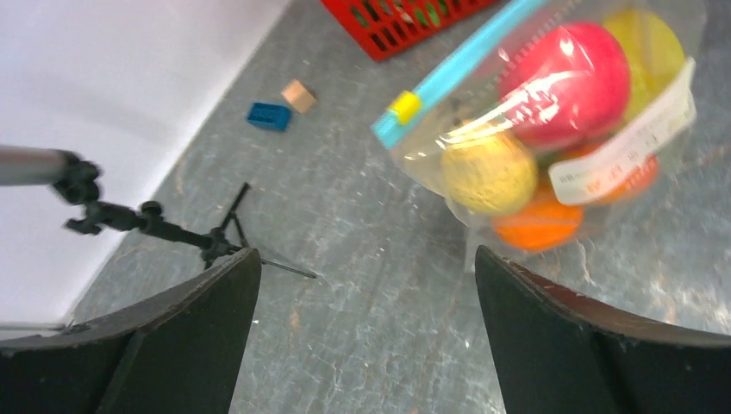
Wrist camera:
The red apple is roughly 8 centimetres across.
The light blue zipper sits 19 centimetres from the camera.
The range from the camera to the red apple is 21 centimetres.
